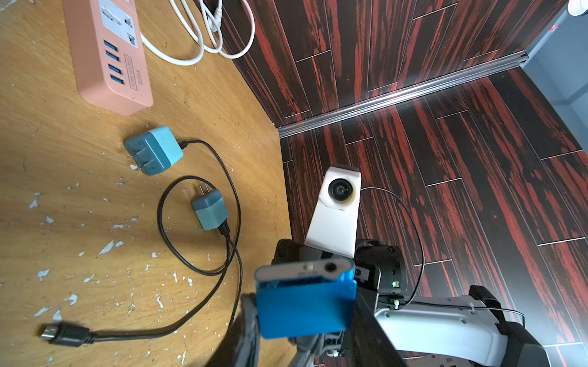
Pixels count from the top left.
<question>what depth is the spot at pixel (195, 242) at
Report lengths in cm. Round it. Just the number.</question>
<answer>28</answer>
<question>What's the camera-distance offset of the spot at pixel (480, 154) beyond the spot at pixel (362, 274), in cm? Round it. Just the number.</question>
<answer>50</answer>
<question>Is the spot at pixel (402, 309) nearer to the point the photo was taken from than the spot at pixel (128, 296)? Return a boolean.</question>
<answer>false</answer>
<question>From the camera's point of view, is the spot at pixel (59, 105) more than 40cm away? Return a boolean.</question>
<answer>false</answer>
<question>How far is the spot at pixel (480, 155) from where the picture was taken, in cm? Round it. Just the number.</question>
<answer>69</answer>
